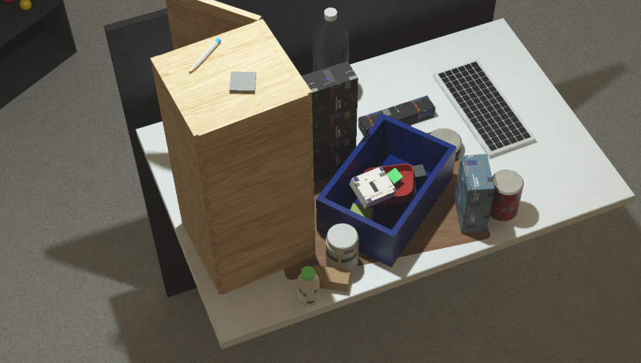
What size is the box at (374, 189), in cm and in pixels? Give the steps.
Real size ~ 7.7 cm
Opposite edges: (366, 171), (379, 201)
Apparent size = sqrt((379 - 366)**2 + (201 - 171)**2) = 33 px
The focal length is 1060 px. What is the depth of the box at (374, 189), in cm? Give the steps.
Distance = focal length * real size / apparent size = 1060 * 7.7 / 33 = 247.3 cm
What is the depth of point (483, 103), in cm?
269.0
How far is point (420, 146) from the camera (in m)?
2.52
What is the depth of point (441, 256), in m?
2.42
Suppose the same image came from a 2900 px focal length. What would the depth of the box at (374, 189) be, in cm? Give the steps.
Distance = focal length * real size / apparent size = 2900 * 7.7 / 33 = 676.7 cm
